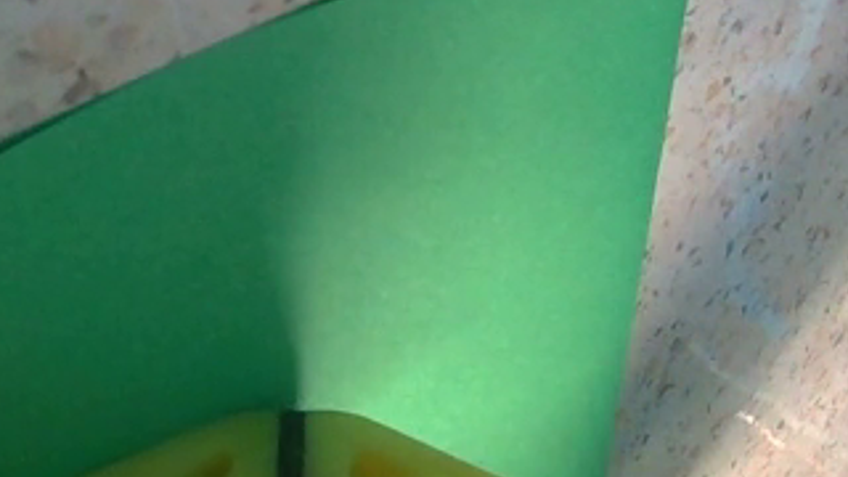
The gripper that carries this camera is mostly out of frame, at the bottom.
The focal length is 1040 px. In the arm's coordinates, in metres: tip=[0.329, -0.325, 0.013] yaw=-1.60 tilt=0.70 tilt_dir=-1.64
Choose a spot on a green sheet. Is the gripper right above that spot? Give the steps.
Green sheet: pixel (372, 208)
Spot straight below the gripper: (274, 453)
Error right in the picture ≈ 0.008 m
Error up in the picture ≈ 0.025 m
Picture right, in the arm's axes = (cos(yaw), sin(yaw)) = (cos(-1.60), sin(-1.60)) = (-0.029, -1.000)
Picture up, in the arm's axes = (-sin(yaw), cos(yaw)) = (1.000, -0.029)
Move = error right × picture right + error up × picture up = 0.008 × (-0.029, -1.000) + 0.025 × (1.000, -0.029) = (0.025, -0.009) m
Goal = tip + move = (0.329, -0.325) + (0.025, -0.009) = (0.354, -0.334) m
Distance to move = √(0.025² + (-0.009)²) = 0.027 m
Lined up (within 0.02 m)? 0.027 ≥ 0.02, so no
